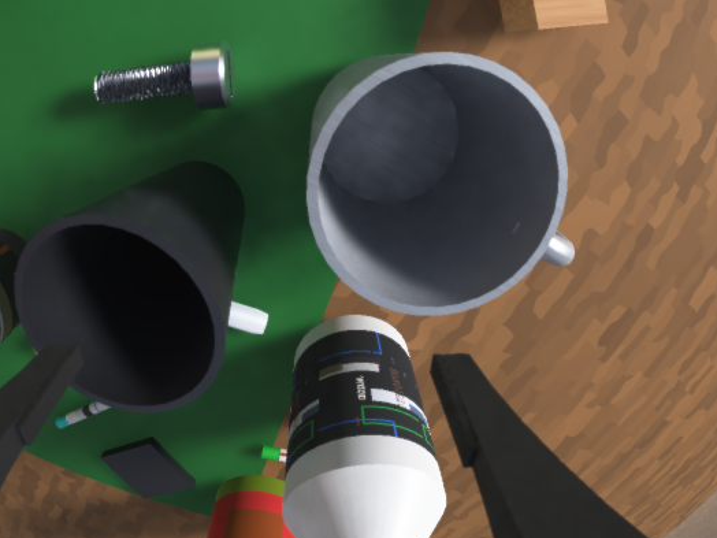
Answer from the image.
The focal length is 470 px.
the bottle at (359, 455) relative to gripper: 3 cm right, 8 cm down and 5 cm forward
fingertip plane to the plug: 14 cm
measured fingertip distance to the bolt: 15 cm
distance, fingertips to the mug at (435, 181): 16 cm
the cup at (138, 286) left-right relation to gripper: Left
